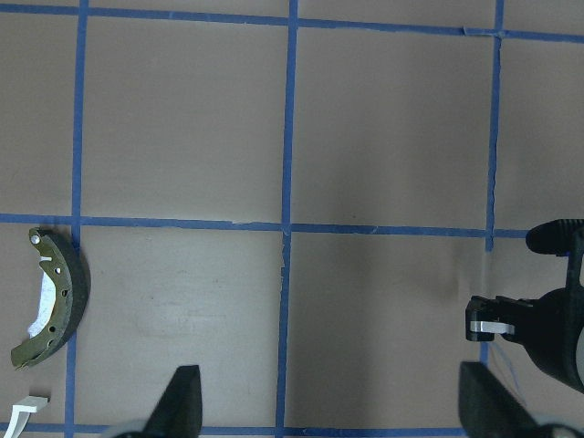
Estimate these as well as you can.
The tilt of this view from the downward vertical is 2 degrees.
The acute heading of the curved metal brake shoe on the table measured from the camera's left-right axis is 81 degrees.
